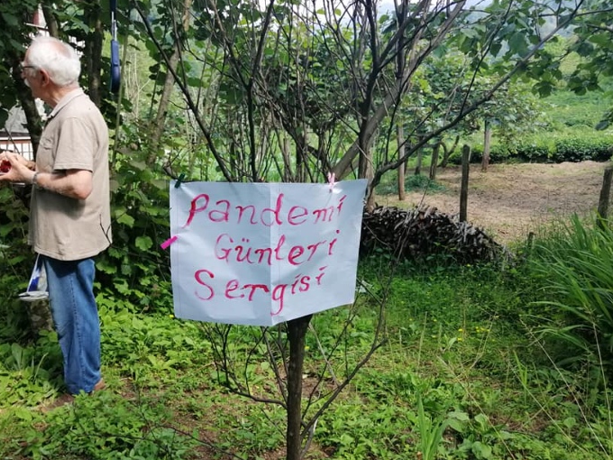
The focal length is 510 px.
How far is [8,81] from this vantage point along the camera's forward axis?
3053 mm

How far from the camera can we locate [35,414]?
2400 mm

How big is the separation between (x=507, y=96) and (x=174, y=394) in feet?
32.4

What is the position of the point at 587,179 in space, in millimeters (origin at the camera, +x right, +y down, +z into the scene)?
(6500, -1180, 11829)

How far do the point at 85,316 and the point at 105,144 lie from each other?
2.71ft

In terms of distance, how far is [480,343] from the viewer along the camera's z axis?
3.24 meters

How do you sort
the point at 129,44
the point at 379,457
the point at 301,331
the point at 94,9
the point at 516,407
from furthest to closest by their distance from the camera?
the point at 129,44, the point at 94,9, the point at 516,407, the point at 379,457, the point at 301,331

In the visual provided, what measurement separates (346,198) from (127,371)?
82.1 inches

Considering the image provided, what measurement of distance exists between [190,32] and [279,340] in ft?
9.02

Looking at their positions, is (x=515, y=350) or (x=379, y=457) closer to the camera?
(x=379, y=457)

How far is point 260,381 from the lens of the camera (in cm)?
282

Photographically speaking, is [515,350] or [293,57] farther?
[515,350]

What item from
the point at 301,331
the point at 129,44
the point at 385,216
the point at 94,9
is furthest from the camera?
the point at 385,216

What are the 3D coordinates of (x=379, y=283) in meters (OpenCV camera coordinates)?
(0.60, 0.44, 4.15)

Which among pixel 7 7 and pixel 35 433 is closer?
pixel 35 433

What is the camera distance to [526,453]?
7.45 ft

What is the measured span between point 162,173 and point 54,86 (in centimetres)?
129

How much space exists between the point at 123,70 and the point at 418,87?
526 centimetres

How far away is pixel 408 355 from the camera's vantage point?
3.16 metres

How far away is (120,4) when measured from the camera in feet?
10.1

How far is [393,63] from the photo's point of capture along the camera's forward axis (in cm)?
224

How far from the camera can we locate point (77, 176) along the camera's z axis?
2.20 m

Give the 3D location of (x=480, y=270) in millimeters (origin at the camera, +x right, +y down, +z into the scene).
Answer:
(1538, 354, 4497)
